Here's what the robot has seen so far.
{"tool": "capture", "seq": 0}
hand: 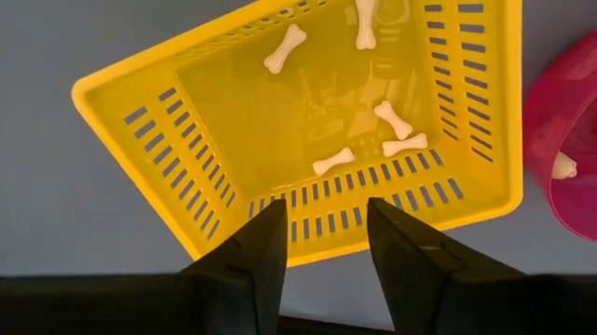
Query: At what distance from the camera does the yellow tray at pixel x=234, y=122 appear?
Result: The yellow tray at pixel x=234, y=122 has a depth from the camera of 17.1 cm.
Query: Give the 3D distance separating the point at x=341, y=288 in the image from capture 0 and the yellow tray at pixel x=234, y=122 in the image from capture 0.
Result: The point at x=341, y=288 in the image from capture 0 and the yellow tray at pixel x=234, y=122 in the image from capture 0 are 15.4 cm apart.
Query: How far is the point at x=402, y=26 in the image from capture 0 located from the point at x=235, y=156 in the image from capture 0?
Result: In the real scene, the point at x=402, y=26 in the image from capture 0 and the point at x=235, y=156 in the image from capture 0 are separated by 11.3 cm, point to point.
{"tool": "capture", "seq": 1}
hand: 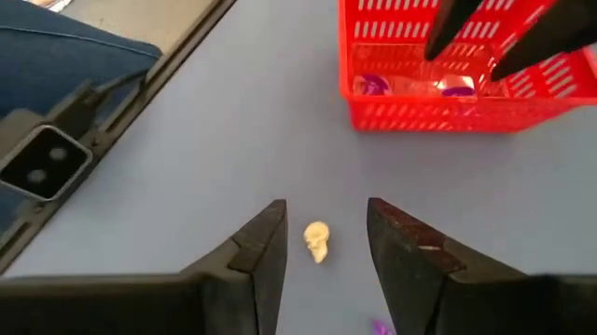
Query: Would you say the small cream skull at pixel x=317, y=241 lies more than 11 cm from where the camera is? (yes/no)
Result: Yes.
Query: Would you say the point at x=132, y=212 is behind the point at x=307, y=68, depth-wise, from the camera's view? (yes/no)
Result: No.
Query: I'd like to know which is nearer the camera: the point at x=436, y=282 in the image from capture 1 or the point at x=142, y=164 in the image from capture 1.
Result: Between the point at x=436, y=282 in the image from capture 1 and the point at x=142, y=164 in the image from capture 1, the one closer to the camera is the point at x=436, y=282 in the image from capture 1.
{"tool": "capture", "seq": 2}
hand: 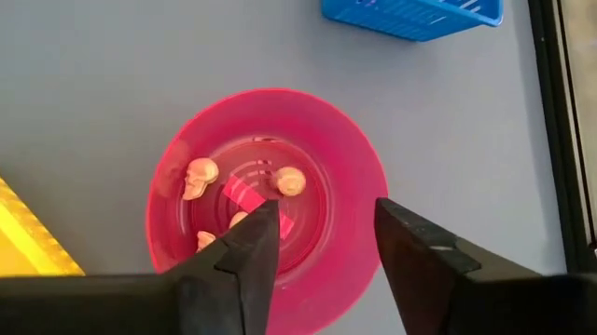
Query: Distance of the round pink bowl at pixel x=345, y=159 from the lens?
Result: From where the picture was taken, the round pink bowl at pixel x=345, y=159 is about 17.6 cm away.
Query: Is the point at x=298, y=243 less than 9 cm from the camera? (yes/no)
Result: No.
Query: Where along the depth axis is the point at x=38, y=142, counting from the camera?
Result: Looking through the camera, the point at x=38, y=142 is about 14.6 cm away.
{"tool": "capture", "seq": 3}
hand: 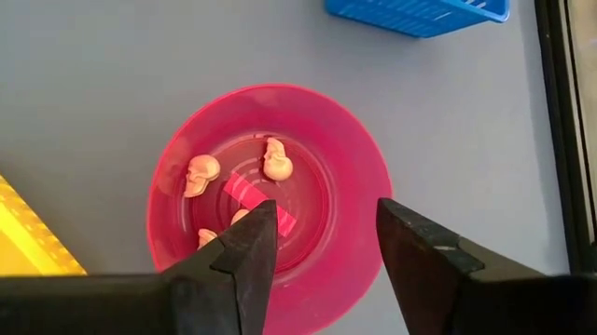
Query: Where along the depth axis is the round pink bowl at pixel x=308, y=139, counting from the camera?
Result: The picture puts the round pink bowl at pixel x=308, y=139 at a depth of 18.2 cm.
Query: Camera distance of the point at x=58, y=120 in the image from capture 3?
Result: Measured from the camera, the point at x=58, y=120 in the image from capture 3 is 14.7 cm away.
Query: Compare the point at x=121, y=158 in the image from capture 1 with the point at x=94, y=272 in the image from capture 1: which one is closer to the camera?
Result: Looking at the point at x=121, y=158 in the image from capture 1 and the point at x=94, y=272 in the image from capture 1, what sits nearer the lens is the point at x=94, y=272 in the image from capture 1.
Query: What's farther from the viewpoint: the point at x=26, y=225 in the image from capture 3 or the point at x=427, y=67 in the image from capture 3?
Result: Of the point at x=26, y=225 in the image from capture 3 and the point at x=427, y=67 in the image from capture 3, the one farther from the camera is the point at x=427, y=67 in the image from capture 3.
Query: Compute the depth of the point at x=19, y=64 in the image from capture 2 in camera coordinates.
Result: The scene depth at the point at x=19, y=64 in the image from capture 2 is 14.6 cm.
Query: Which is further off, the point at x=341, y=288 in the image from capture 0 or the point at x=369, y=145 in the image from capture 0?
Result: Out of the point at x=341, y=288 in the image from capture 0 and the point at x=369, y=145 in the image from capture 0, the one further from the camera is the point at x=341, y=288 in the image from capture 0.
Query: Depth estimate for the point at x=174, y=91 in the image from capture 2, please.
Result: The distance between the lens and the point at x=174, y=91 in the image from capture 2 is 17.0 cm.
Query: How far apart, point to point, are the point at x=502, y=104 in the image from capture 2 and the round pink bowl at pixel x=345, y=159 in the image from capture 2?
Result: The real-world distance between the point at x=502, y=104 in the image from capture 2 and the round pink bowl at pixel x=345, y=159 in the image from capture 2 is approximately 18.6 cm.
